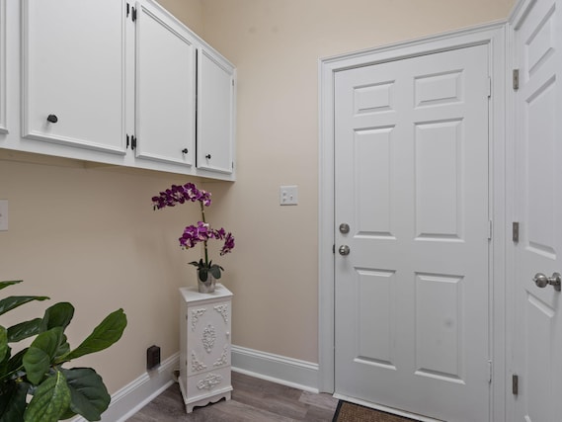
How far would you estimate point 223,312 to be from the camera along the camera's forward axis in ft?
5.95

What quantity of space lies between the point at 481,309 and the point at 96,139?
6.38ft

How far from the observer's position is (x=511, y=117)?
147cm

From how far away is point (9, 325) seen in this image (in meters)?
1.22

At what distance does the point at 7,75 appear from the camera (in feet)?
3.06

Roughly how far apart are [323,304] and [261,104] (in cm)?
138

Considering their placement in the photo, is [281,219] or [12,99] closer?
[12,99]

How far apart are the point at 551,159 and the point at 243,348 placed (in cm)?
199

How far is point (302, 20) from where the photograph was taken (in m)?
1.94

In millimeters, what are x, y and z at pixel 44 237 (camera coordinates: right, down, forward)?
(-1013, 115, 1323)

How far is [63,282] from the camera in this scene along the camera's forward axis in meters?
1.39

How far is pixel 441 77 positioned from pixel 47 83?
1762mm

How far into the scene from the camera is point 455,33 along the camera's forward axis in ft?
5.15

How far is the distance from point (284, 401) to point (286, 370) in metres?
0.21

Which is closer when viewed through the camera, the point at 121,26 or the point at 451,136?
the point at 121,26

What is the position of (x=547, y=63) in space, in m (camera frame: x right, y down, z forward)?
(1.00, -0.55, 1.13)

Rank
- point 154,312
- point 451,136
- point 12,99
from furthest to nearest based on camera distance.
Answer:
point 154,312 → point 451,136 → point 12,99

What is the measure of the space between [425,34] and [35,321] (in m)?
2.05

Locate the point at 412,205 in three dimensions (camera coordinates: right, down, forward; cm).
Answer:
(73, -3, 168)

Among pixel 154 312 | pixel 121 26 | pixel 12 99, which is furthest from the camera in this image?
pixel 154 312

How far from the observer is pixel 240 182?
2.14m

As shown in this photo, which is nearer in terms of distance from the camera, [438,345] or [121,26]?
[121,26]

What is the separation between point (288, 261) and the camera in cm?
201
